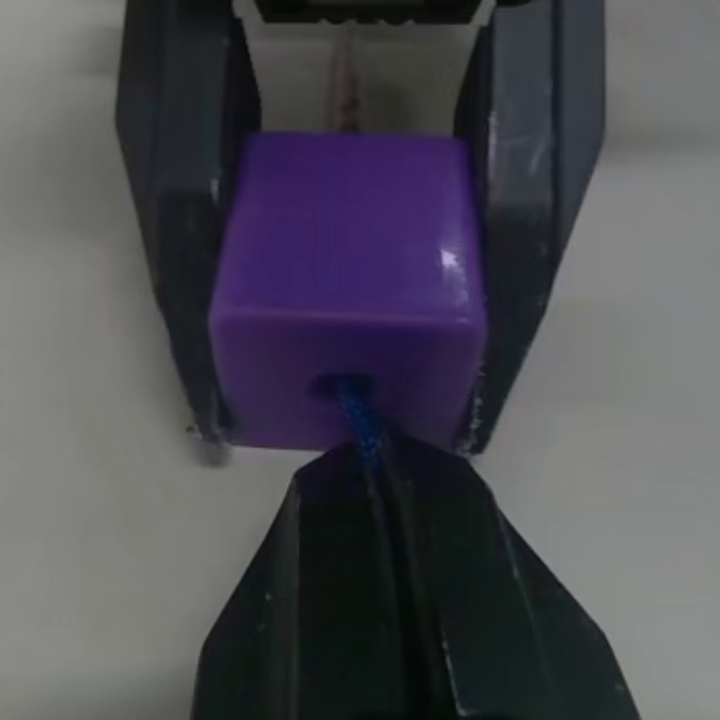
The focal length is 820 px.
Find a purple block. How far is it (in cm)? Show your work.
Pixel: (349, 263)
Edges: (215, 291), (481, 291)
Size in the image = 481 - 215 = 266 px
True size ≈ 2.8 cm
Distance = focal length × true size / size in the image = 820 × 2.8 / 266 = 8.6 cm
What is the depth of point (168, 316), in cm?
9.6
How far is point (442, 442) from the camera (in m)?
0.101
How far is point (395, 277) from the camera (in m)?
0.087
